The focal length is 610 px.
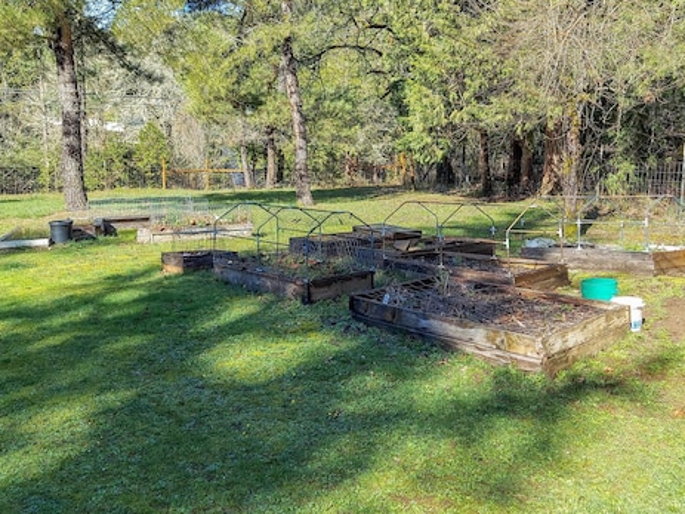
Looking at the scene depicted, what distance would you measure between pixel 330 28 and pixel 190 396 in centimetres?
1996

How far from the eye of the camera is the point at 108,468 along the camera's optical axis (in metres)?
3.12

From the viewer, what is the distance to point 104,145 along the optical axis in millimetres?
28132

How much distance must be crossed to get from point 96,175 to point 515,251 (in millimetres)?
23176

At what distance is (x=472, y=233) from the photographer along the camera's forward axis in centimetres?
1156

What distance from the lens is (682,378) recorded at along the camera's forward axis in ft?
13.2

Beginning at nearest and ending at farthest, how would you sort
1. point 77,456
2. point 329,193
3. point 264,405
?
point 77,456
point 264,405
point 329,193

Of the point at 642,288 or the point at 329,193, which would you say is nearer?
the point at 642,288

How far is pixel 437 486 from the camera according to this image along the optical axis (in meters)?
2.83

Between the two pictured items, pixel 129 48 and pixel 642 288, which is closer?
pixel 642 288

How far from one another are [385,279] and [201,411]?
3564 millimetres

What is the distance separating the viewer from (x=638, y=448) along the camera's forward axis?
3096 mm

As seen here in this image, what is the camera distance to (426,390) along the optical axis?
3.94 meters

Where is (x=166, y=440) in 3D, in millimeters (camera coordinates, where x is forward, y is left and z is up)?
(3410, 952, -997)

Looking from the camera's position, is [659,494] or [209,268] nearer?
[659,494]

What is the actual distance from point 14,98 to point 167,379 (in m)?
31.8

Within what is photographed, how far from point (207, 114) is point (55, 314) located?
12.0m

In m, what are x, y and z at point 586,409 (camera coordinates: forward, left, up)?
(3.58, -1.47, -0.92)

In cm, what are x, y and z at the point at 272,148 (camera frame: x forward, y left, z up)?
(2926, 330, 519)

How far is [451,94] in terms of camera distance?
15.9 m

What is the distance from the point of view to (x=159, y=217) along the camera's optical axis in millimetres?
12131

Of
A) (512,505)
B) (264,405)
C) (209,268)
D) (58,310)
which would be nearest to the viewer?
(512,505)

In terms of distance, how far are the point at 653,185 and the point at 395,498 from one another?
1318 centimetres
